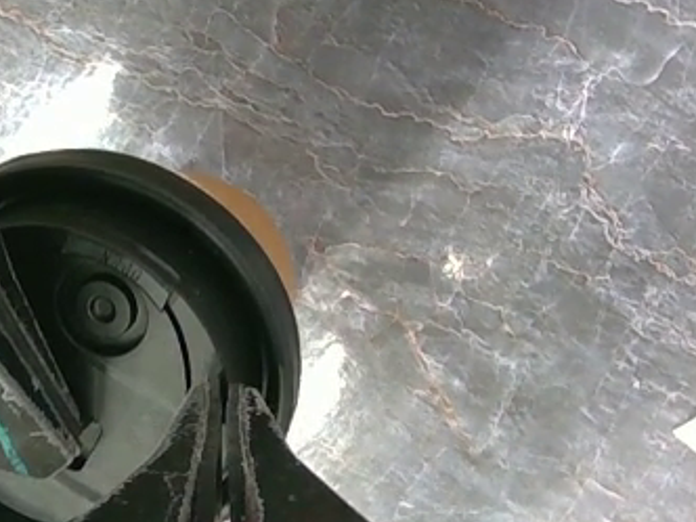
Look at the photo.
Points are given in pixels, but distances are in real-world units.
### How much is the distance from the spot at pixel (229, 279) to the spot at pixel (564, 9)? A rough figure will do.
roughly 13 centimetres

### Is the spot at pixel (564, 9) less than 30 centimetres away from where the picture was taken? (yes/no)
yes

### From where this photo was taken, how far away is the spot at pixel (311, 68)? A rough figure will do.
roughly 24 centimetres

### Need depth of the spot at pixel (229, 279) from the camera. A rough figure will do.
roughly 16 centimetres

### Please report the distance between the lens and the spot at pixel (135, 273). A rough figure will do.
roughly 14 centimetres

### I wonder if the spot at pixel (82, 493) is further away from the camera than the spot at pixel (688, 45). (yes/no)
no

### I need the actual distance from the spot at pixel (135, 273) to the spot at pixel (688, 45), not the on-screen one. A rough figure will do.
roughly 17 centimetres

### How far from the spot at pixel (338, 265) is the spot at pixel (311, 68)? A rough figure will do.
roughly 6 centimetres

